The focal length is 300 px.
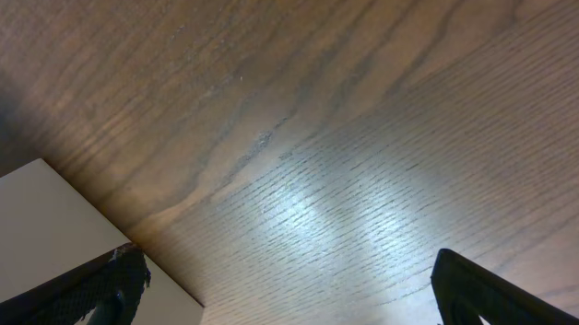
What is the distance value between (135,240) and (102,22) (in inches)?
6.60

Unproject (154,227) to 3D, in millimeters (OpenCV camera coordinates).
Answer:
(-110, 53, 241)

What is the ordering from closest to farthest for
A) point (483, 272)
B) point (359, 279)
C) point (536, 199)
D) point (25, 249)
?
point (483, 272)
point (25, 249)
point (536, 199)
point (359, 279)

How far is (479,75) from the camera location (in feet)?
0.59

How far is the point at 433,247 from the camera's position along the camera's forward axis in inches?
9.29

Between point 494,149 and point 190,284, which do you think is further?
point 190,284

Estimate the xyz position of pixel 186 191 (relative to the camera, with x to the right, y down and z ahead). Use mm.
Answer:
(-78, 22, 224)

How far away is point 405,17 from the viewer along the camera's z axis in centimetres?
16.7

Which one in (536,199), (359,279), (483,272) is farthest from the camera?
(359,279)

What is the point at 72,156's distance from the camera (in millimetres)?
216

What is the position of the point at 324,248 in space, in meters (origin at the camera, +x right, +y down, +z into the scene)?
(0.028, 0.069, 0.241)

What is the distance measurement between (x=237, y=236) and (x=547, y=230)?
0.23 metres

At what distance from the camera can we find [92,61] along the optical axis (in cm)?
18.5

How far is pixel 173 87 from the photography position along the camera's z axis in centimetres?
19.0

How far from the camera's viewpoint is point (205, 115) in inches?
7.76

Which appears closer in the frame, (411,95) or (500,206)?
(411,95)

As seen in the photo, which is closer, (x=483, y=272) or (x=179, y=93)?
(x=483, y=272)

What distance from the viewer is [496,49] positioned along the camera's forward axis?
172 millimetres

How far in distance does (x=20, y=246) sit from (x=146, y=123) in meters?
0.10

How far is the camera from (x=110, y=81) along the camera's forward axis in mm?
190

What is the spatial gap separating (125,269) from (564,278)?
1.047 feet

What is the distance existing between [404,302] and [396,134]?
16.0cm

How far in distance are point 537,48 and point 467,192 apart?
0.321ft
